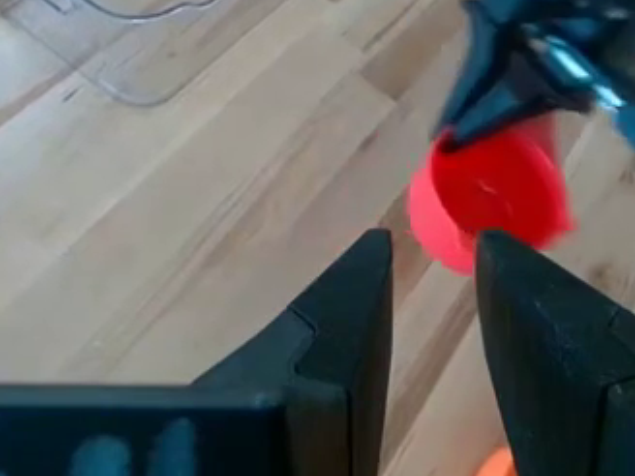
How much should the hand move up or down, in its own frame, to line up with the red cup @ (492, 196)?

7.6 centimeters down

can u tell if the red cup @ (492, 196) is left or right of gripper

right

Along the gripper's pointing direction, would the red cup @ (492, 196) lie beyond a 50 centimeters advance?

no

